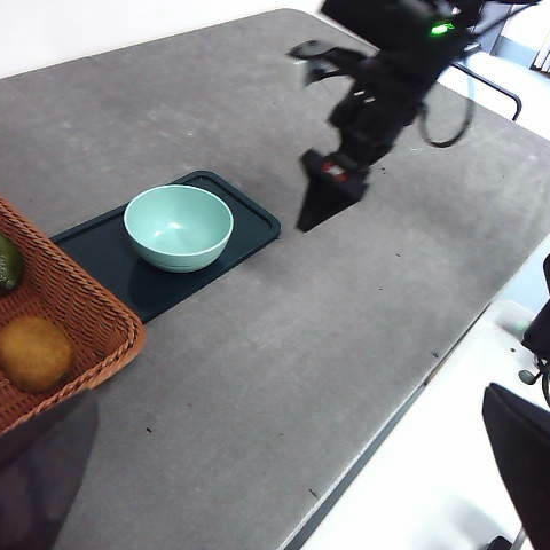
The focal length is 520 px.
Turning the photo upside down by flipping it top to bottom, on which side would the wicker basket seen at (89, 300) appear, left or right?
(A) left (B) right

A

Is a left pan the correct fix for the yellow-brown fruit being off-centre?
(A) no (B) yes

B

